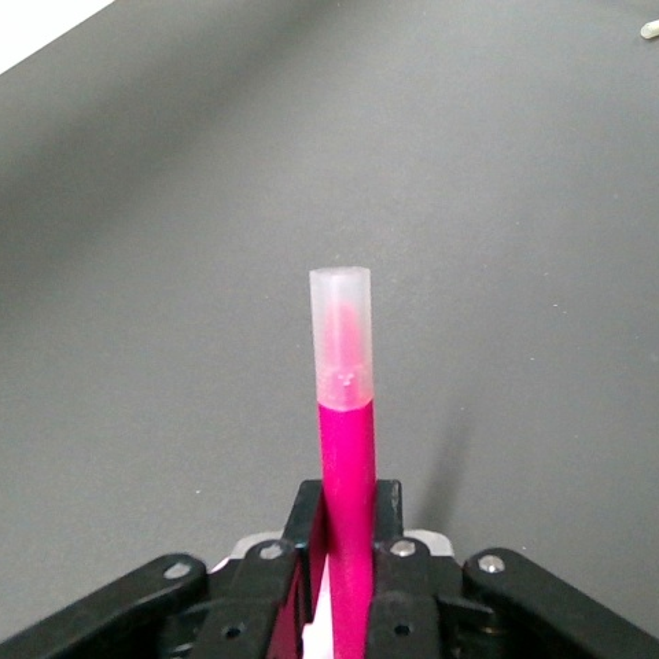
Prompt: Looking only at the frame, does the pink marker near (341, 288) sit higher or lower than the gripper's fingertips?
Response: higher

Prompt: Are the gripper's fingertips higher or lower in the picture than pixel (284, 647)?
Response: higher

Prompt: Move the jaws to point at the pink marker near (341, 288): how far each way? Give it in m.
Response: 0.001 m to the left, 0.076 m up

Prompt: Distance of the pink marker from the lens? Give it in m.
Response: 0.135 m

